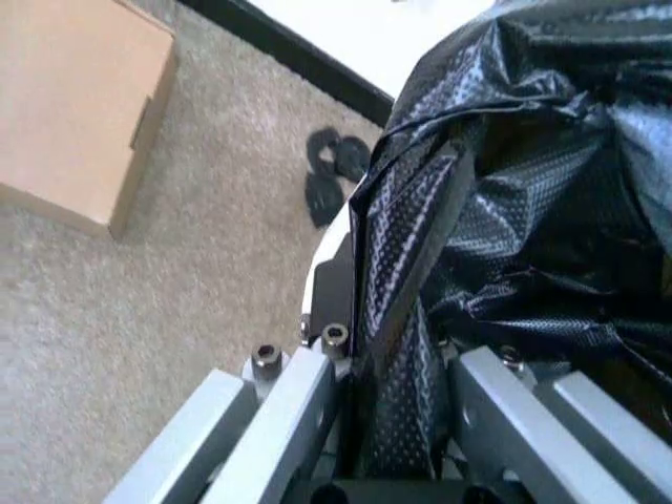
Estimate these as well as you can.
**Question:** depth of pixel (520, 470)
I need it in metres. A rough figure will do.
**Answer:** 0.06

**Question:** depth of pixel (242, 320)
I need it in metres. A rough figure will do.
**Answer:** 0.43

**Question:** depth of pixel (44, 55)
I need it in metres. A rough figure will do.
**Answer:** 0.34

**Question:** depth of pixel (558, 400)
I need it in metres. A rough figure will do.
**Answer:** 0.07

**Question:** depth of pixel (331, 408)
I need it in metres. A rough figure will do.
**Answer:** 0.09

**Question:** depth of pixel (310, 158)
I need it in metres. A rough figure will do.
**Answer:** 0.51

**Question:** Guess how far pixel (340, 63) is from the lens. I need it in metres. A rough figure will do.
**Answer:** 0.49

